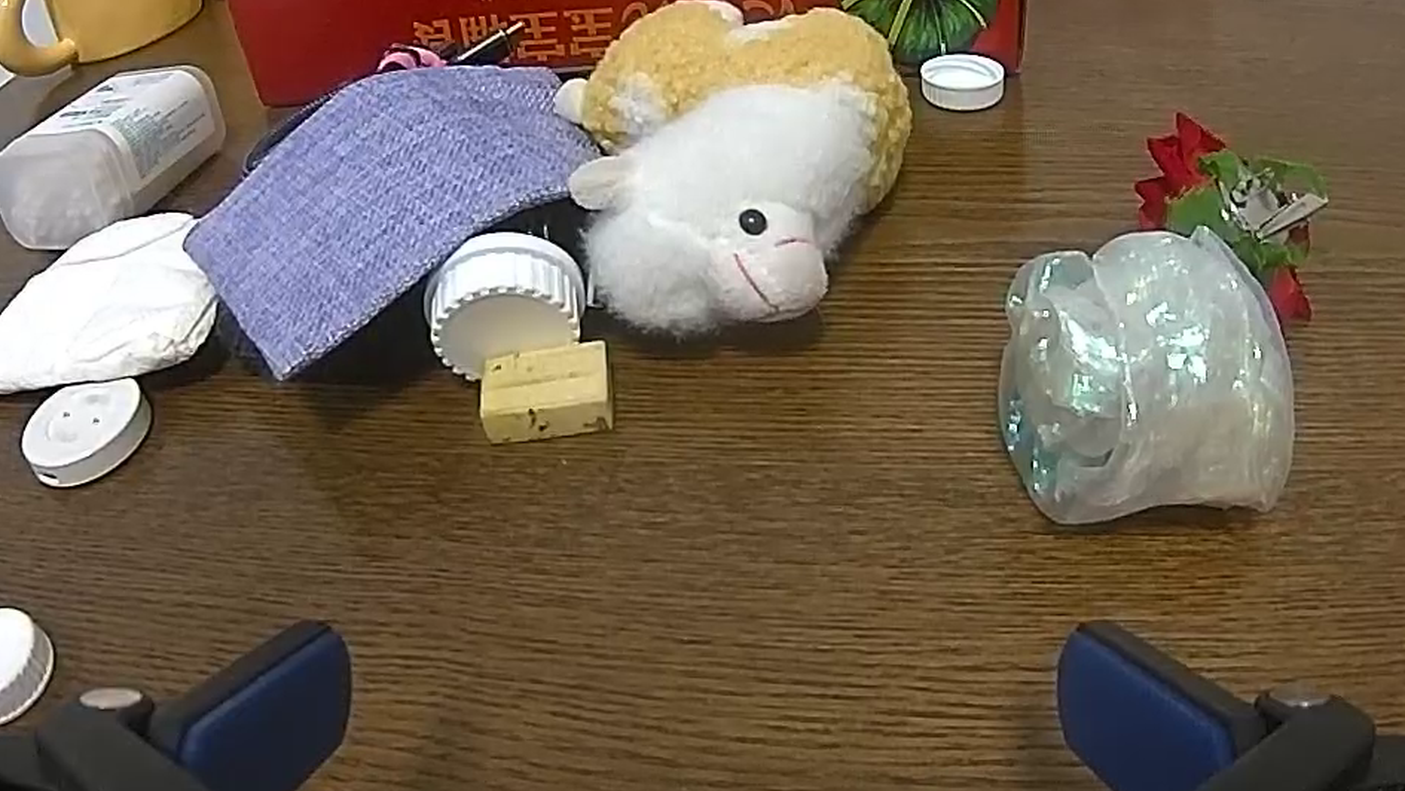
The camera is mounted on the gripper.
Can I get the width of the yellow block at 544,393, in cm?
The yellow block at 544,393: about 3.3 cm.
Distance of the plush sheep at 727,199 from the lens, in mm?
Looks like 262 mm.
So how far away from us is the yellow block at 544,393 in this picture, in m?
The depth is 0.262 m.
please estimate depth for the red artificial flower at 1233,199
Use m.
Estimated at 0.251 m.
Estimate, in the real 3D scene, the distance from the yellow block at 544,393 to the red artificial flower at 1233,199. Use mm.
Somewhere around 176 mm.
